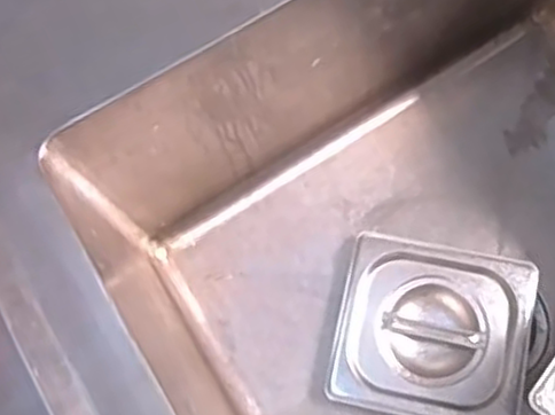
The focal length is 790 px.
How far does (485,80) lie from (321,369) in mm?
356

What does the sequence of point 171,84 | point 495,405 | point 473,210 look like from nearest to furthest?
point 171,84, point 495,405, point 473,210

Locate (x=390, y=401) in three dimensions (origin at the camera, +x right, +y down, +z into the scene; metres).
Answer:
(0.107, 0.184, 0.756)

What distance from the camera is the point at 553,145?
2.730 ft

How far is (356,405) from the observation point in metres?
0.76

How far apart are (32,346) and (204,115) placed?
0.778 feet

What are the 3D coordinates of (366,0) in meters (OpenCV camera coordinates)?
(0.071, -0.166, 0.625)

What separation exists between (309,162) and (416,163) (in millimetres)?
115

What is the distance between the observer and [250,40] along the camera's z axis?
0.57m

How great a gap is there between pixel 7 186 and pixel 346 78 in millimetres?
353

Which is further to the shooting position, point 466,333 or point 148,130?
point 466,333

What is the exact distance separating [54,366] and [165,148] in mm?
223

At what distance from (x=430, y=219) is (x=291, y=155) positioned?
160 mm

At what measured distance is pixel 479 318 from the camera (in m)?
0.77

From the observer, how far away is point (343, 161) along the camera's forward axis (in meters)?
0.84

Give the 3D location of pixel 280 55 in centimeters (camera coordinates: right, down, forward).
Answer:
(0.2, -12.1, 62.4)

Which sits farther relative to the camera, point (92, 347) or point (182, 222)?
point (182, 222)

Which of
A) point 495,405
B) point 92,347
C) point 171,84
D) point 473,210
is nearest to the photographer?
point 92,347

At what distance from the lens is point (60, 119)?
0.54 meters

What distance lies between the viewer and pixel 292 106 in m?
0.74

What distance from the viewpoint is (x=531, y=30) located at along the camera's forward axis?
0.86 meters

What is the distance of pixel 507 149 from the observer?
2.746 feet
